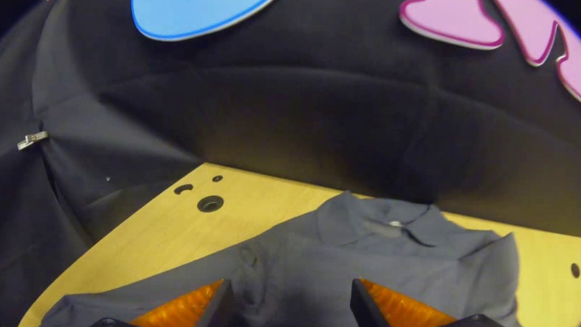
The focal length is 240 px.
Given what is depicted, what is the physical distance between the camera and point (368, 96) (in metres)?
0.269

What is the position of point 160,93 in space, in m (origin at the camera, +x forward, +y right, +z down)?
(0.365, -0.240, -0.154)

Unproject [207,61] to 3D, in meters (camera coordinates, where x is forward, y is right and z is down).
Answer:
(0.308, -0.125, -0.181)

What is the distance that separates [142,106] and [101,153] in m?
0.260

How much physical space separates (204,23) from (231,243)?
372 millimetres

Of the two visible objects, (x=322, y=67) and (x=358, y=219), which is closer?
(x=322, y=67)

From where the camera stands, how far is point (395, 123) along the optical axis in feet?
0.934

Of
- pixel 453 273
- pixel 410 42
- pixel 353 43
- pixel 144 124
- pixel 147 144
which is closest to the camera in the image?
pixel 410 42

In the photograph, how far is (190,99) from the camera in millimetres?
381

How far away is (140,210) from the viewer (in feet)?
1.326

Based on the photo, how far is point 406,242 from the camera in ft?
1.050

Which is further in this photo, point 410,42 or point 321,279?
point 321,279

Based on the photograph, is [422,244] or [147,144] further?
[147,144]

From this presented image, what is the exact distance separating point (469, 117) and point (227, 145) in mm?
427

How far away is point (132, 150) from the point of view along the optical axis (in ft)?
1.608

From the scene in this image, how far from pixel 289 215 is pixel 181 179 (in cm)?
29.0

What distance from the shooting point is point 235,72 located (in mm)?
308

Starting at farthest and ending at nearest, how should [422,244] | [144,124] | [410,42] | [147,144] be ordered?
[147,144], [144,124], [422,244], [410,42]

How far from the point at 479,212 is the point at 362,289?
39.4cm

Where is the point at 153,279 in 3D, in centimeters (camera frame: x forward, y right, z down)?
(24.6, -19.7, 18.1)

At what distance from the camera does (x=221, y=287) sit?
0.405 feet

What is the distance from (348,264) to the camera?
0.287 m

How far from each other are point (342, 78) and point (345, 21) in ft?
0.276
